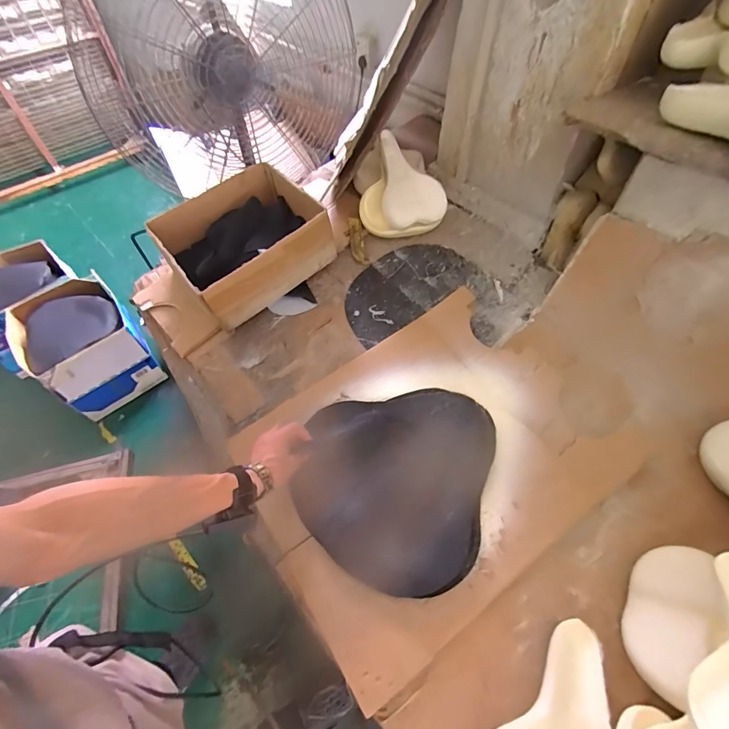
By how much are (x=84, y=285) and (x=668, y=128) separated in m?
1.99

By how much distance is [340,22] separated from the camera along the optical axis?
1.05m

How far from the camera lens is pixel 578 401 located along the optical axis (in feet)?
2.52

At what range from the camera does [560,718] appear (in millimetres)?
486

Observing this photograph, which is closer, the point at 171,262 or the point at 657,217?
the point at 657,217

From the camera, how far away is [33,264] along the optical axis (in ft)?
5.99

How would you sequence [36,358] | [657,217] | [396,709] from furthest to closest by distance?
[36,358], [657,217], [396,709]

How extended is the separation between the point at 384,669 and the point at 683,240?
823mm

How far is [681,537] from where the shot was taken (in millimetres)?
625

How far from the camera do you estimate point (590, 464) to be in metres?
0.67

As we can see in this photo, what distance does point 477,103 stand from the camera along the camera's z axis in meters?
0.89

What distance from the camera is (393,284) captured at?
3.076 ft

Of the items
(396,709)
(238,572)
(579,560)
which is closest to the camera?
(396,709)

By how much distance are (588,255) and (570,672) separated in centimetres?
67.8

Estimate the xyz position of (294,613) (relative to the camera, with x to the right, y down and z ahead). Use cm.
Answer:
(-22.2, 79.1, 126.1)

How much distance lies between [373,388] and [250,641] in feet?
3.27

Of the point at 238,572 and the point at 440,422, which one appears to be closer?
the point at 440,422

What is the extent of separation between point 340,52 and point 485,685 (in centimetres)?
145.1

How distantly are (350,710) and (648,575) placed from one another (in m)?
0.99

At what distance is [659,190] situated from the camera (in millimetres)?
653

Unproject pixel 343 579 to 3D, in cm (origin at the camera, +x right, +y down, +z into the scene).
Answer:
(-3.3, 33.2, 61.1)

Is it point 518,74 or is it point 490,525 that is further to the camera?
point 518,74

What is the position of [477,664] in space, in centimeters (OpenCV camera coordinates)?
(15.8, 41.9, 55.3)
